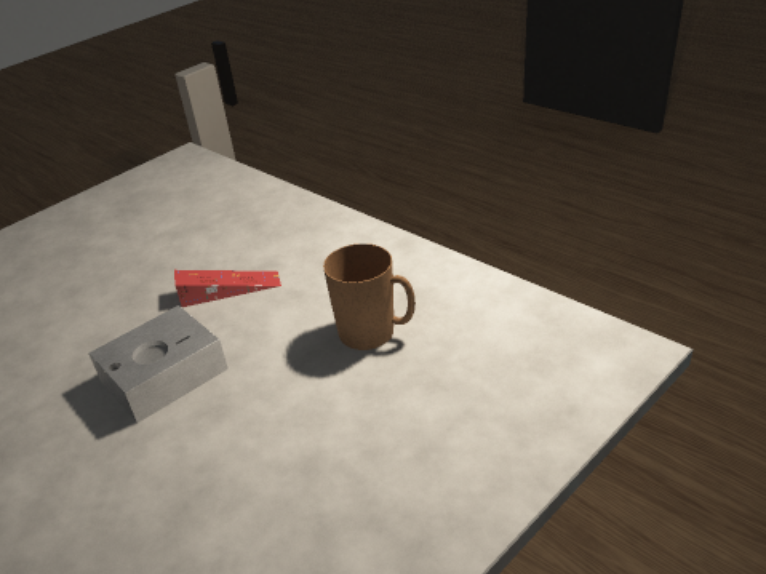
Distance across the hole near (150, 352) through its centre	4.6 cm
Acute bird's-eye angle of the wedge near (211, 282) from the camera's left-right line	14 deg
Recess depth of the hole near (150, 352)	0.9 cm
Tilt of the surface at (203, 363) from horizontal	90 deg
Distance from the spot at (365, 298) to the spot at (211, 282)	28.6 cm
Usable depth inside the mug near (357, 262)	10.8 cm
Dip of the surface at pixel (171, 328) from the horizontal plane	0 deg
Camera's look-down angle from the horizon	36 deg
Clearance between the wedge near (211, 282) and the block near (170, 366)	6.7 cm
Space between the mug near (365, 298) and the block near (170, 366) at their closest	15.1 cm
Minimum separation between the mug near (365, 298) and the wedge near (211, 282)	14.0 cm
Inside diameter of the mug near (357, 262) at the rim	8.4 cm
